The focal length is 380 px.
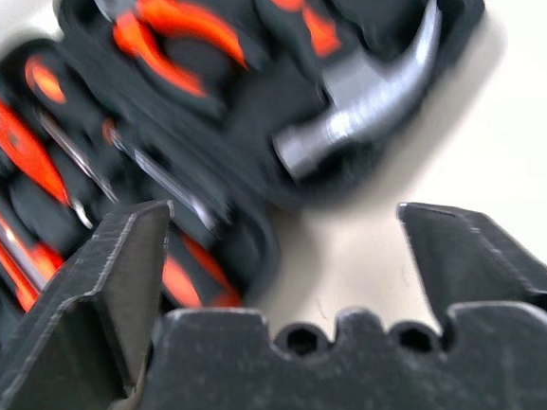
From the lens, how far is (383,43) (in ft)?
0.58

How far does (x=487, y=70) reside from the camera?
181 millimetres

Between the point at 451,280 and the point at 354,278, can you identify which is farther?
the point at 354,278

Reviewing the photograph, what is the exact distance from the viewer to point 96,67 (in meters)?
0.21

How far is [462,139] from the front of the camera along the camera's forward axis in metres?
0.18

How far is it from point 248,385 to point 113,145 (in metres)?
0.18

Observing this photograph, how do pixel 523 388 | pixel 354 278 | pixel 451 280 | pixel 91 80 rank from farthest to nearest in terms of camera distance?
pixel 91 80 → pixel 354 278 → pixel 451 280 → pixel 523 388

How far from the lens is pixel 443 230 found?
81 mm

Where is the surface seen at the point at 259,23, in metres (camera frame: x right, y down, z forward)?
(-0.008, -0.098, 0.199)

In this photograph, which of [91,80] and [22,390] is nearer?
[22,390]

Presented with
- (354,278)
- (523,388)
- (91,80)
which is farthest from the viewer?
(91,80)

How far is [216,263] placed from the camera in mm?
173

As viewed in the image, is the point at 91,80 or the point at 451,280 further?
the point at 91,80

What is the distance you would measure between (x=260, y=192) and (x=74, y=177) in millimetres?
104

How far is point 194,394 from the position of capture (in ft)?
0.14

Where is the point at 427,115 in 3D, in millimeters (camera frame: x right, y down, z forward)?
(75, -44, 182)

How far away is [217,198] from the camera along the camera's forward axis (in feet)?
0.59

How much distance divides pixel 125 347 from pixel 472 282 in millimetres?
65

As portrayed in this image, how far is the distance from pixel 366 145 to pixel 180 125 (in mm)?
94

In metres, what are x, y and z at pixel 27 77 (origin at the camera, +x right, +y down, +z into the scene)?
(-0.152, -0.079, 0.222)

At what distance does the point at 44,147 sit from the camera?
0.671 feet

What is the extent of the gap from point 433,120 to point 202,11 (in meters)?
0.14

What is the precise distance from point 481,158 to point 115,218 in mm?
162
